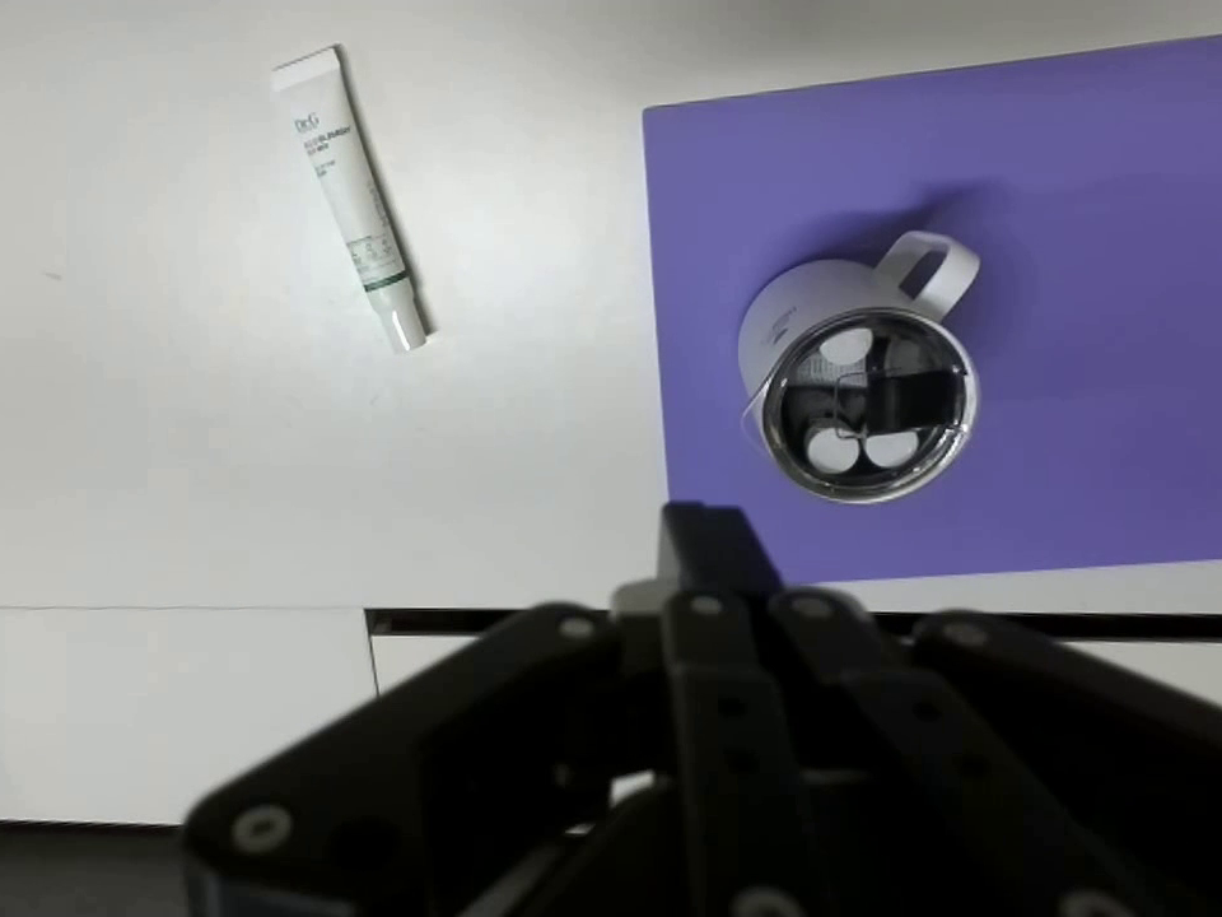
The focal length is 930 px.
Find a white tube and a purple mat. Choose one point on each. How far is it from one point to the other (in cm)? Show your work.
White tube: pixel (351, 198), depth: about 44.3 cm
Purple mat: pixel (1134, 343), depth: about 45.4 cm
Difference in the image plane: about 38.4 cm
Depth difference = 45.4 - 44.3 = 1.1 cm
Total distance = sqrt(difference in the image plane^2 + depth difference^2) = sqrt(38.4^2 + 1.1^2) = 38.4 cm
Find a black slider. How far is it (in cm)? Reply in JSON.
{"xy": [912, 400], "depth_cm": 37.9}
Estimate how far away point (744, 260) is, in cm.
45.4
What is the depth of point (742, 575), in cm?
13.9
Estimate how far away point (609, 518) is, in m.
0.521
